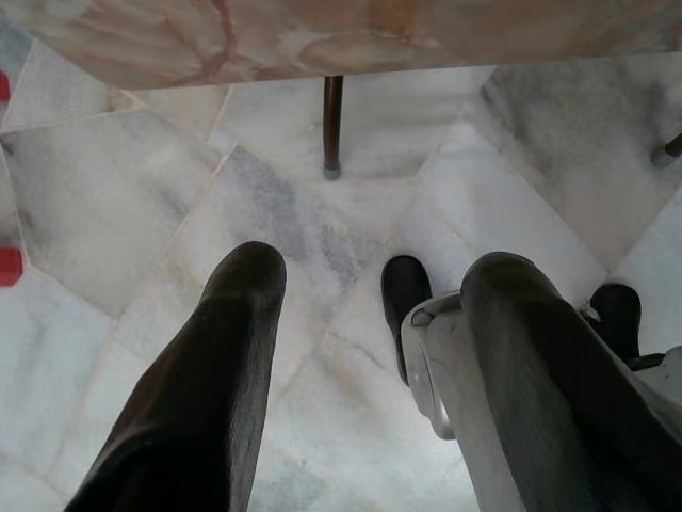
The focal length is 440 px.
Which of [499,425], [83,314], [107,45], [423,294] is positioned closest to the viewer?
[499,425]

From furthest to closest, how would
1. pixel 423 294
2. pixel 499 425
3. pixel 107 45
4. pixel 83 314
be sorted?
pixel 83 314 → pixel 423 294 → pixel 107 45 → pixel 499 425

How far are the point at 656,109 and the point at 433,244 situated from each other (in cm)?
36.9

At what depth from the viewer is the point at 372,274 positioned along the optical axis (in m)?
0.645

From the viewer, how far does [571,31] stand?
326mm

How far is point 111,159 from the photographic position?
26.15 inches

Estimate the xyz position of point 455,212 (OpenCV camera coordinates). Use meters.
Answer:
(0.163, -0.060, 0.636)

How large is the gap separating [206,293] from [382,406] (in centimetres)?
61.5

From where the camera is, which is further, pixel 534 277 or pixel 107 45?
pixel 107 45

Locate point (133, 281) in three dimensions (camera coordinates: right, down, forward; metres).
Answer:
(-0.325, 0.042, 0.670)

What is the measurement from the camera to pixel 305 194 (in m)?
0.646

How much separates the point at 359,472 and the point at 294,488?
0.342ft

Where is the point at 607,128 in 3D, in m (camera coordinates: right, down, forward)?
(0.378, -0.180, 0.620)

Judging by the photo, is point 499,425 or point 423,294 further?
point 423,294

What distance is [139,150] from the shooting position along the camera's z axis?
660 millimetres

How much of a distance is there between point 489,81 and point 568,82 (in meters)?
0.112

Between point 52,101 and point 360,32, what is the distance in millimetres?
587

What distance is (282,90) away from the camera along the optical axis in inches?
25.18

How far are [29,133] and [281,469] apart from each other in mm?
650

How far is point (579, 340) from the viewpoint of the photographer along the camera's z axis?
0.069 m

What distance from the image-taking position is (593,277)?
62.9 cm

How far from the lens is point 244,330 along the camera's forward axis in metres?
0.071

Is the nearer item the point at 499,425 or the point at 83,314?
the point at 499,425
